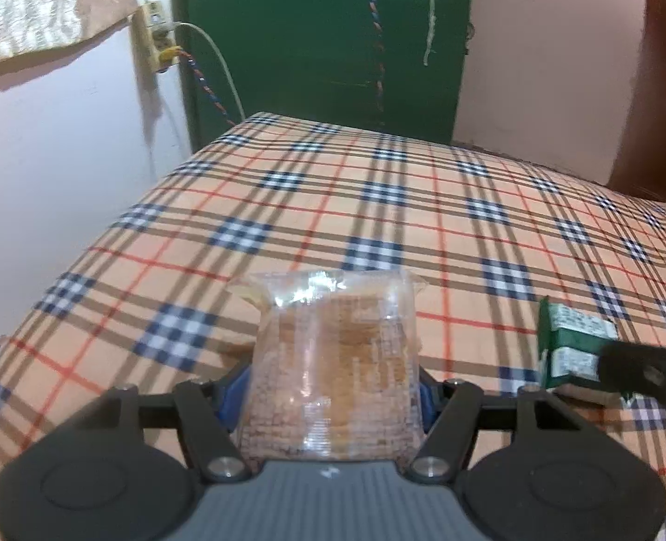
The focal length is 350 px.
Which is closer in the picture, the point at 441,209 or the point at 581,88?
the point at 441,209

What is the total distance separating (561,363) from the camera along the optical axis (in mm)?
146

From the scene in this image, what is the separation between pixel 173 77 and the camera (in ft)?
2.146

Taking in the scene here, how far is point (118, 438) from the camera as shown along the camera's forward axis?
2.35 inches

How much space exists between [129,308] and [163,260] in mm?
46

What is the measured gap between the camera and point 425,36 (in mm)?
493

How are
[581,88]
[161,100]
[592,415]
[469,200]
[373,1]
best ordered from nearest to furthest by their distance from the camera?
[592,415] → [469,200] → [373,1] → [161,100] → [581,88]

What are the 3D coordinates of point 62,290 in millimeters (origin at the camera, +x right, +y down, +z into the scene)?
(-188, 12, 186)

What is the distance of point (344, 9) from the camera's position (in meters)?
0.492

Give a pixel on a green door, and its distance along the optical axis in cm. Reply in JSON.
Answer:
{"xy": [322, 36], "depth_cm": 53.6}

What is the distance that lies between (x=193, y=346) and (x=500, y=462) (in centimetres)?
15.7

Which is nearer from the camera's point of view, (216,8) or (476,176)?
(476,176)

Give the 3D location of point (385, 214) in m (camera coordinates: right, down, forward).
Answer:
(0.044, -0.046, 0.281)

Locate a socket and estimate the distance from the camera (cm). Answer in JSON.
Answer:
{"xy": [154, 36], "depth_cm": 50.0}

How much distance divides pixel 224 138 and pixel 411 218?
0.915ft

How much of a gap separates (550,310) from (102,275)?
0.291 meters

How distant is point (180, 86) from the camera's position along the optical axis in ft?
2.250

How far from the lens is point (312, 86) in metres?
0.603

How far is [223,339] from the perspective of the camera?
6.88 inches
